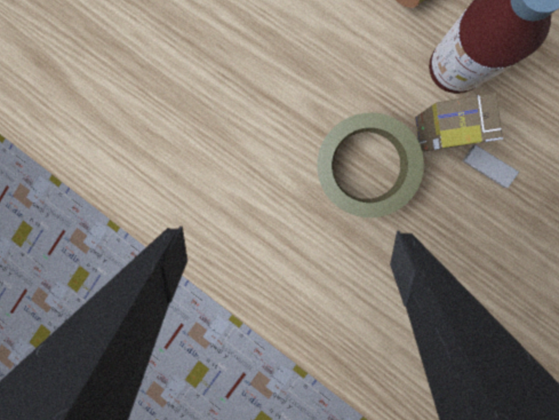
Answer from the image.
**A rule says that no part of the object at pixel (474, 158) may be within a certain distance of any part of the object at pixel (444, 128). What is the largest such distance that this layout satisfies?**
0.006 meters

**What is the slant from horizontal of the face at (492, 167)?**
0 degrees

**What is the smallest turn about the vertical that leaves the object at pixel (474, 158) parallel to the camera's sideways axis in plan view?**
33 degrees

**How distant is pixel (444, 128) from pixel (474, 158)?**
0.099 meters

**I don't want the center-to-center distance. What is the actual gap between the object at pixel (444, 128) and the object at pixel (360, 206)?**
0.008 meters

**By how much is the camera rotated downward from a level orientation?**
78 degrees

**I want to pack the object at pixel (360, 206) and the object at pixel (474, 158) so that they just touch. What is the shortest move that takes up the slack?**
0.051 meters

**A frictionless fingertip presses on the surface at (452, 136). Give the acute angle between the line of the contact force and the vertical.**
0 degrees

